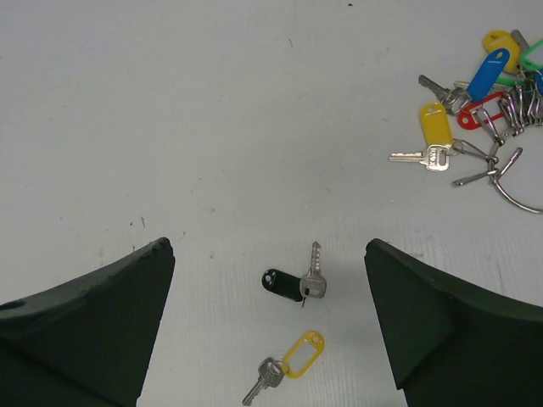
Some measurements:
the surface at (435, 363) depth (from camera) = 0.086 m
the surface at (217, 166) depth (from camera) = 0.364 m
the surface at (257, 225) depth (from camera) = 0.340 m
the surface at (75, 230) depth (from camera) = 0.406 m
